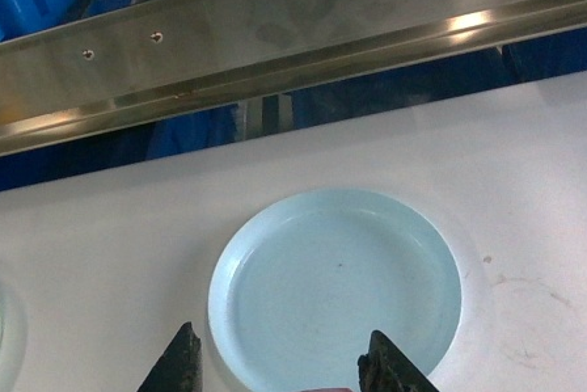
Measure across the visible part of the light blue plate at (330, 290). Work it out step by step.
Real span ≈ 18.2 cm
Opposite edges: (208, 296), (459, 285)
Span in pixels = √((459 − 208)² + (296 − 285)²) = 251 px
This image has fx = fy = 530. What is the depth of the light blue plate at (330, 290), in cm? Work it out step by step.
Depth = focal length × real span ÷ span in pixels = 530 × 18.2 ÷ 251 = 38.4 cm
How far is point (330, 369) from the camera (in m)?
0.36
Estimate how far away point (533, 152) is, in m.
0.42
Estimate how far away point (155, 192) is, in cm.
51.7
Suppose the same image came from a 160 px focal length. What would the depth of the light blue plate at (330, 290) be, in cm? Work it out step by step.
Depth = focal length × real span ÷ span in pixels = 160 × 18.2 ÷ 251 = 11.6 cm
